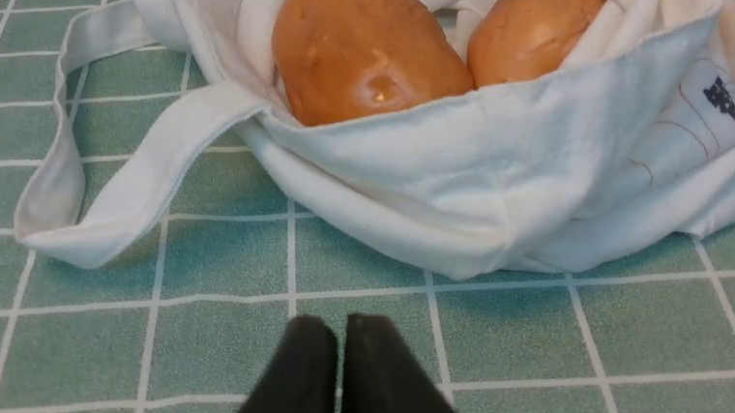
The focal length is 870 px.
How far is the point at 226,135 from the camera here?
0.353 meters

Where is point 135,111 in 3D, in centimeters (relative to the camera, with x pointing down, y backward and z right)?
(-4.0, -36.5, -9.8)

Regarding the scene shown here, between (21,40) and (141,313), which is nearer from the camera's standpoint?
(141,313)

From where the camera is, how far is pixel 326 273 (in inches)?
11.91

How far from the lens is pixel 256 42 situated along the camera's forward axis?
33.4 cm

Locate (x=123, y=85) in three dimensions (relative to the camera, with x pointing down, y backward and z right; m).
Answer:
(-0.053, -0.378, -0.107)

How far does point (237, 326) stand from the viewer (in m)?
0.286

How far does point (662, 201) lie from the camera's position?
30.2 centimetres

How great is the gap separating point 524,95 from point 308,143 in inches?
2.69

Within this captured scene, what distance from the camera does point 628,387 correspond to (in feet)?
0.894

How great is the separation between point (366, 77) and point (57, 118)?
0.144 m

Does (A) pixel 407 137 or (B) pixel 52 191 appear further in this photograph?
(B) pixel 52 191

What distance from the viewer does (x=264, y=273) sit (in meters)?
0.302

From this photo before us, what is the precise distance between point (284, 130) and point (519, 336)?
0.100 meters

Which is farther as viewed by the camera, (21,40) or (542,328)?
(21,40)

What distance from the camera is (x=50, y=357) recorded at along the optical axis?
0.277m

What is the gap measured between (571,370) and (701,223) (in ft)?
0.258

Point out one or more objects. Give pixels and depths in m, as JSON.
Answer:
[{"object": "bag", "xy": [521, 172], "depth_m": 0.272}]
